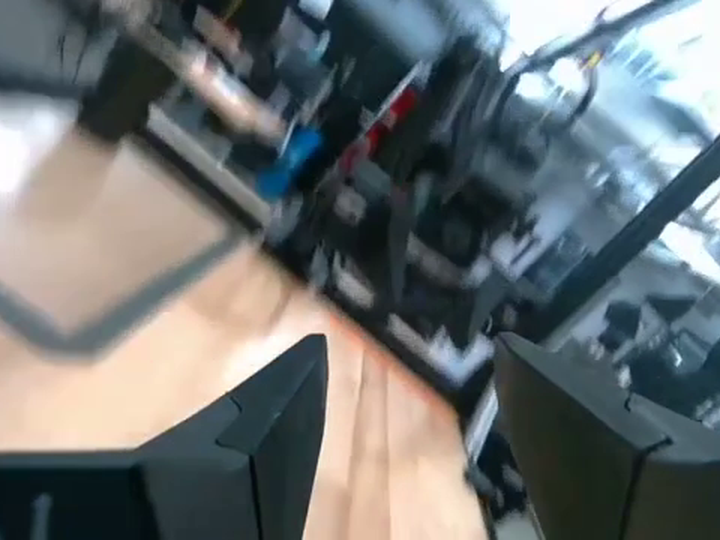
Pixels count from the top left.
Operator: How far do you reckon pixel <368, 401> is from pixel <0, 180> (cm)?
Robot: Just about 43.2 cm.
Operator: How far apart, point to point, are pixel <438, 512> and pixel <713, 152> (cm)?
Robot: It's about 62.5 cm.
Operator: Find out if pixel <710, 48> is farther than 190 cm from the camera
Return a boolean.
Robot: true
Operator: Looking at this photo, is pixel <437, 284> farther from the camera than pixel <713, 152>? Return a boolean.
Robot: false
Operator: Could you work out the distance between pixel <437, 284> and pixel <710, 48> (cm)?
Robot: My estimate is 408.5 cm.
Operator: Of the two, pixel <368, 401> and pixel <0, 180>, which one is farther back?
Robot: That's pixel <368, 401>.
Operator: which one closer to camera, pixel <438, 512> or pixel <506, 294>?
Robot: The closer one is pixel <506, 294>.
